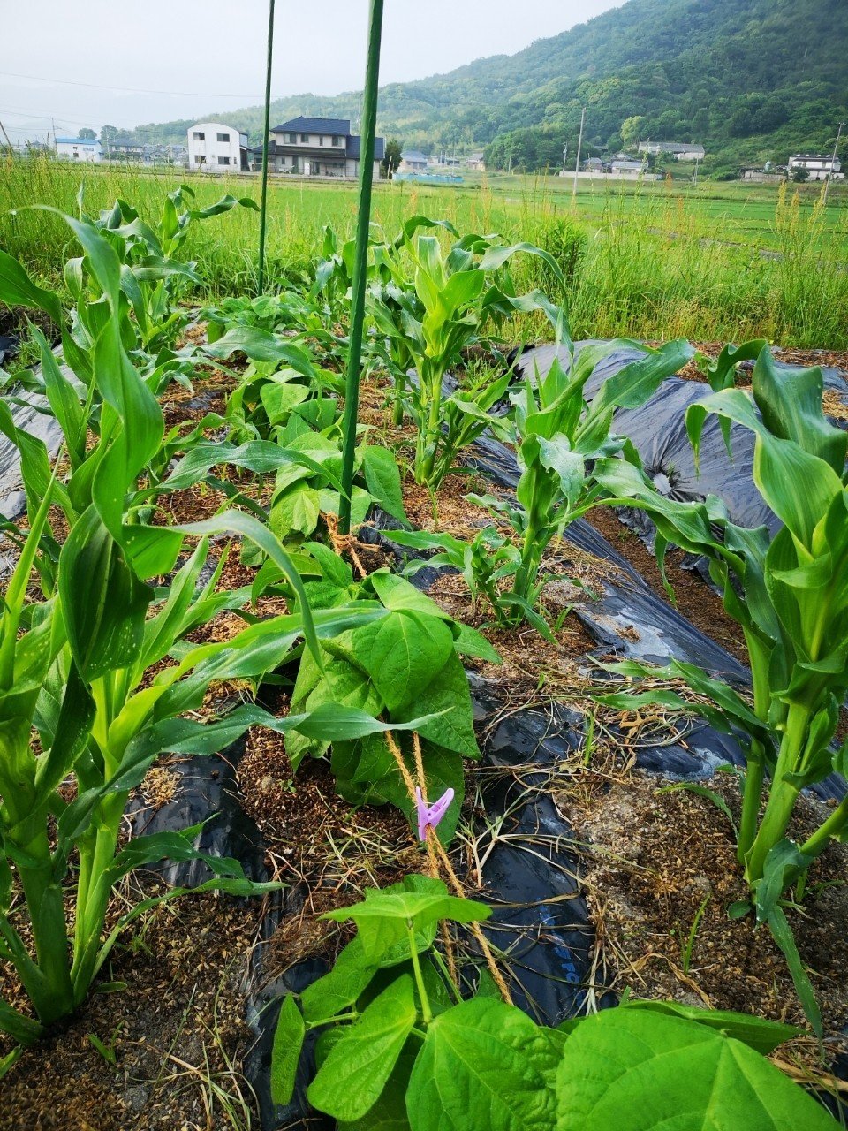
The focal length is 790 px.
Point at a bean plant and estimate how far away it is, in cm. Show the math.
Location: (389, 686)
Opposite edges: (326, 548), (441, 835)
Apparent size = √((441 - 326)² + (835 - 548)²) = 309 px
True size ≈ 34.9 cm
Depth = focal length × true size / apparent size = 790 × 34.9 / 309 = 89.2 cm
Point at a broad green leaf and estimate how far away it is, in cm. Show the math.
Location: (727, 1024)
Opposite edges: (630, 1001), (798, 1035)
Apparent size = √((798 - 630)² + (1035 - 1001)²) = 171 px
True size ≈ 11.3 cm
Depth = focal length × true size / apparent size = 790 × 11.3 / 171 = 52.2 cm
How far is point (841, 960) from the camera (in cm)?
80.6
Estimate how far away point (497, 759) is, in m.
1.02
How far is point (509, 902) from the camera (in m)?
0.85
